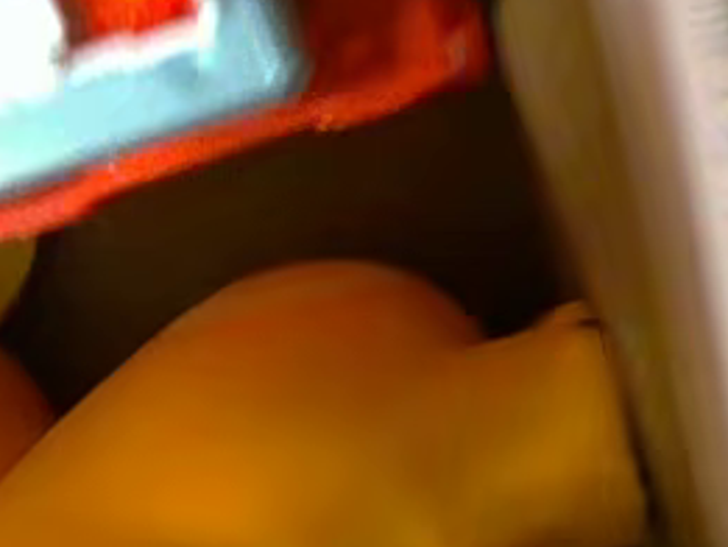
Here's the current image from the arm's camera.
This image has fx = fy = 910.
The camera sees the spot at <311, 182> at a depth of 0.149 metres.
The distance from the camera to the spot at <165, 355> is 0.113 metres.
The spot at <366, 447> has a depth from the camera of 0.102 metres.
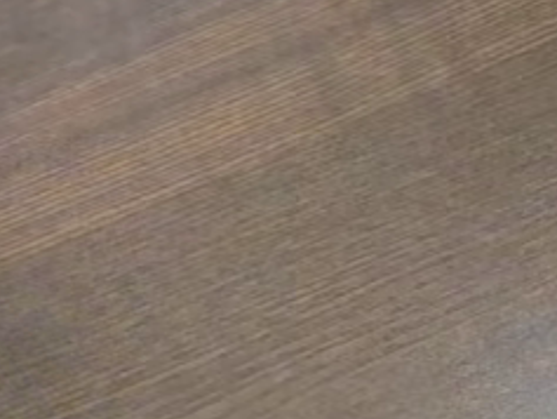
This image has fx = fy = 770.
The camera sees the spot at <309, 318> at a depth of 0.341 metres.
The distance from the camera to the spot at <179, 151> is 0.361 metres.
The spot at <236, 24> has a depth from the camera of 0.368 metres.
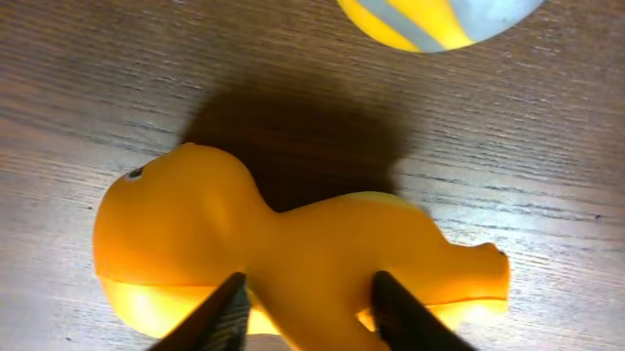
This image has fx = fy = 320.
The camera sees the spot at <42, 94> at a depth of 0.130 metres.
The distance from the camera to the spot at <363, 83> is 0.123 metres.
The spot at <402, 240> has a depth from the camera of 0.106 metres.
